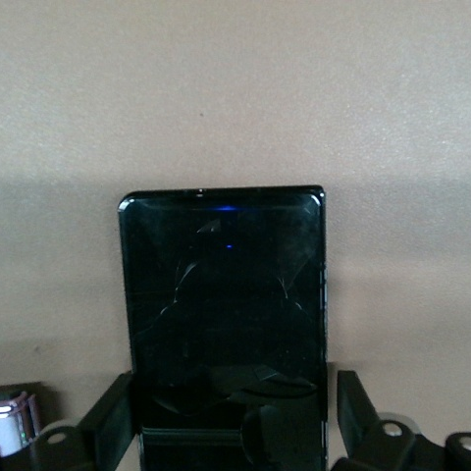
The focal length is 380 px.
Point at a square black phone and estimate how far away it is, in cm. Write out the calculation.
Location: (225, 265)
Edge pixels: (129, 330), (324, 328)
Apparent size = √((324 − 129)² + (330 − 328)²) = 195 px
Actual size ≈ 6.8 cm
Distance from the camera = focal length × actual size / apparent size = 380 × 6.8 / 195 = 13.3 cm
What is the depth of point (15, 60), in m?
0.124
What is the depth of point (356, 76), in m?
0.134
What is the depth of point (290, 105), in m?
0.134
